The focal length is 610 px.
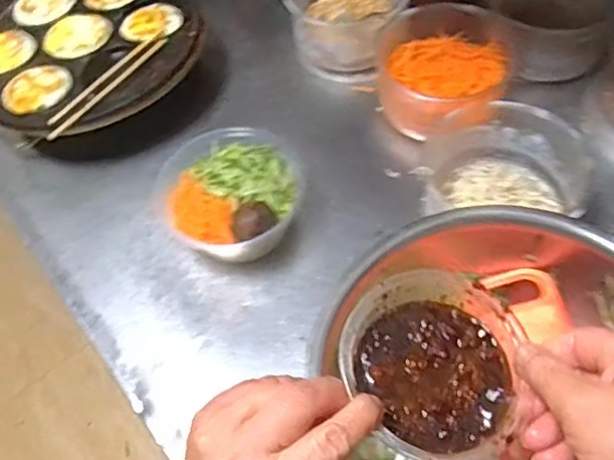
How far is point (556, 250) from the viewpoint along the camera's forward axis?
2.051 ft

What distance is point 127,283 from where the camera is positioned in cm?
71.0

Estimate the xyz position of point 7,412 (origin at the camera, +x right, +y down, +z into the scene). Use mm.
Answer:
(-695, 423, 1449)

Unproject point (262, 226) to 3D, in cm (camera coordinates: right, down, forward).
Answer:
(-4.6, -0.4, 64.0)

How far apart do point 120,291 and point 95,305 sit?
0.099 ft

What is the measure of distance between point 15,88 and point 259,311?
0.416m

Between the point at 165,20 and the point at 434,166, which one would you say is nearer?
the point at 434,166

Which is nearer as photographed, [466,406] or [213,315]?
[466,406]

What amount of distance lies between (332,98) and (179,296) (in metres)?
0.357

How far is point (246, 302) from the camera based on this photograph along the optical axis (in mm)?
682

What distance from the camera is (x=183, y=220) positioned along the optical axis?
2.205 ft

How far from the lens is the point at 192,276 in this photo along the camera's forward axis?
0.702 metres

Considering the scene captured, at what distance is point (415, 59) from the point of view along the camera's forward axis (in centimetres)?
80.5

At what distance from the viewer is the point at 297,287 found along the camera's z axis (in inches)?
27.41

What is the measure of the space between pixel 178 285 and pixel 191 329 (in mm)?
60

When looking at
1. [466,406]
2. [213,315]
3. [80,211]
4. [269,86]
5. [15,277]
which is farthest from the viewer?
[15,277]

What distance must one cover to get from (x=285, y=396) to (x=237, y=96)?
2.098 ft

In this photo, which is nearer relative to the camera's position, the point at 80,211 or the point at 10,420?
the point at 80,211

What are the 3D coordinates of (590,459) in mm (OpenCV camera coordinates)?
(121, 98, 260)

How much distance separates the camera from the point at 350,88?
0.864m

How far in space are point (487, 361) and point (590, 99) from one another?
576 millimetres

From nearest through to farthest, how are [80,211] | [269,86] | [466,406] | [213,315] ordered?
[466,406]
[213,315]
[80,211]
[269,86]

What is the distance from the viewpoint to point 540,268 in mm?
601
